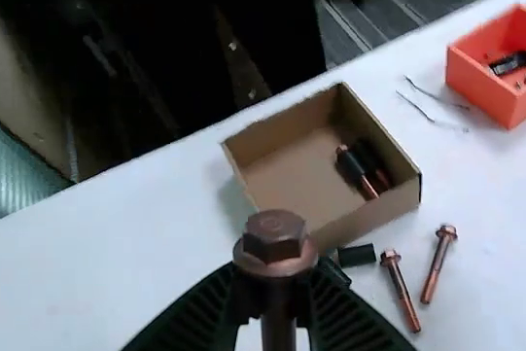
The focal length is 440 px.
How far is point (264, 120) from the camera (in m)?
0.47
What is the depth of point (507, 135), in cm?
45.6
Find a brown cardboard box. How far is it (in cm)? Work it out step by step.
Location: (282, 157)
Endpoints: (255, 206), (390, 136)
Span in pixels = √((390 - 255)² + (206 - 136)²) = 152 px
True span ≈ 15.9 cm
Distance from the camera = focal length × true span / span in pixels = 440 × 15.9 / 152 = 46.0 cm
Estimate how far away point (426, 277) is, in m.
0.40
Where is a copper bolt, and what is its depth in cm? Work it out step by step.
Location: (390, 259)
Endpoints: (386, 249), (420, 328)
Span in pixels = √((420 - 386)² + (328 - 249)²) = 86 px
True span ≈ 7.3 cm
Distance from the camera = focal length × true span / span in pixels = 440 × 7.3 / 86 = 37.3 cm
